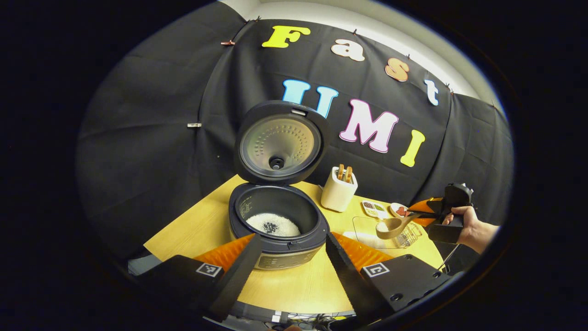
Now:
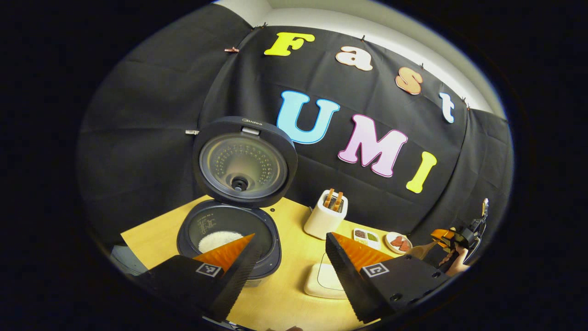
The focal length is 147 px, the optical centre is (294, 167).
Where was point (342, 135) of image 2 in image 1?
[341, 117]
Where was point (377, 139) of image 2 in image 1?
[373, 120]
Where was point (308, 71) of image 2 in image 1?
[307, 61]
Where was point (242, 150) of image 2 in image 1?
[284, 130]
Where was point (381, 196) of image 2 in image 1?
[380, 171]
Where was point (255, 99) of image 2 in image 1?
[256, 89]
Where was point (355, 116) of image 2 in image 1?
[352, 101]
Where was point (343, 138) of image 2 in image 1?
[343, 120]
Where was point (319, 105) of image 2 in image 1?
[319, 91]
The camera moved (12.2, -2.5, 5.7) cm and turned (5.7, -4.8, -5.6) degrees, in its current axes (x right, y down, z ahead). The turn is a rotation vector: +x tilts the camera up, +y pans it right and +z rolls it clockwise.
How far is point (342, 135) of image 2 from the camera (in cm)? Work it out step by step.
Match in image 1: (341, 117)
Lens distortion: too large to triangulate
Depth by eye ≈ 75.6 cm
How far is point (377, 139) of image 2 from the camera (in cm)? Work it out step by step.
Match in image 1: (373, 120)
Lens distortion: too large to triangulate
Depth by eye ≈ 71.6 cm
